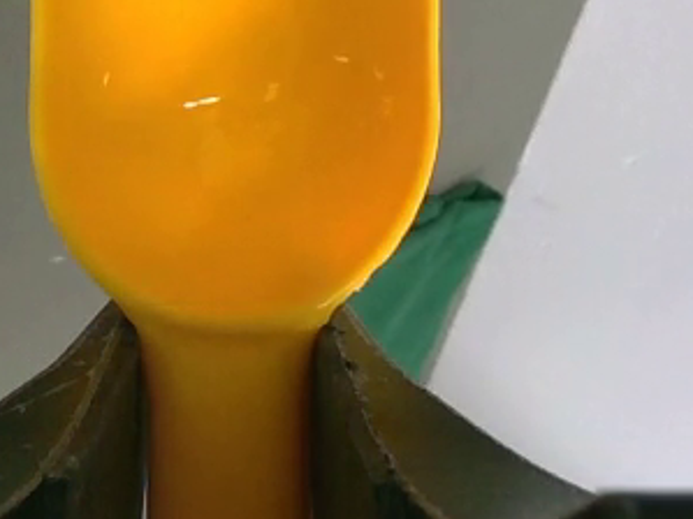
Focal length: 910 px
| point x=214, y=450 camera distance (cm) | 12.2 |
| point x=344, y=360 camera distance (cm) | 11.1 |
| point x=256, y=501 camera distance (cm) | 12.4 |
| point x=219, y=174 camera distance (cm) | 11.2 |
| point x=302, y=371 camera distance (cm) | 12.5 |
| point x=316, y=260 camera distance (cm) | 11.8 |
